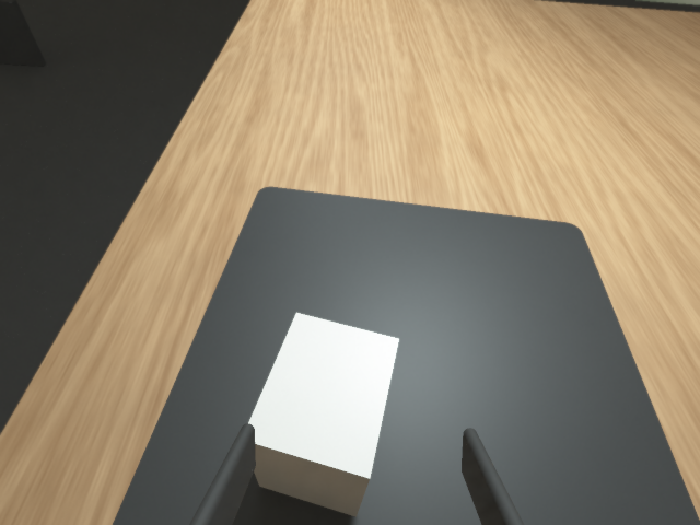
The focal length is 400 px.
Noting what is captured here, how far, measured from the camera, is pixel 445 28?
83.5 centimetres

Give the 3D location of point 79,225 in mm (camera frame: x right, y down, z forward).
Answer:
(-946, -128, 1407)

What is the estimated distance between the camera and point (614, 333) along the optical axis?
1.118 feet

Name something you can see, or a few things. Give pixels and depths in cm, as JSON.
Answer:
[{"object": "block", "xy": [323, 412], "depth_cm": 19.7}]

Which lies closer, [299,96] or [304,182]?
[304,182]

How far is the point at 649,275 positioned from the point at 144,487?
0.456m

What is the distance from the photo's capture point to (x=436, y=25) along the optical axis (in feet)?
2.773

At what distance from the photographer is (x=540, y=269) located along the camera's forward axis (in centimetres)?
38.6

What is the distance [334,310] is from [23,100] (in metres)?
2.402

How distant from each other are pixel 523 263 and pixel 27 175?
74.19 inches

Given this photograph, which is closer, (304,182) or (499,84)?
(304,182)

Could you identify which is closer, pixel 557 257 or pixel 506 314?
pixel 506 314

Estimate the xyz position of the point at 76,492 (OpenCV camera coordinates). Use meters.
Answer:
(-0.162, 0.136, 0.239)

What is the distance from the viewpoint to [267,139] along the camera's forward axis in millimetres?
510

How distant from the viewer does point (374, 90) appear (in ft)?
2.043

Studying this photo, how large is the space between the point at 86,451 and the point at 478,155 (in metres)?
0.492

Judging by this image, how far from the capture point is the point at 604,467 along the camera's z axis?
0.875 feet

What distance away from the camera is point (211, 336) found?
1.032ft
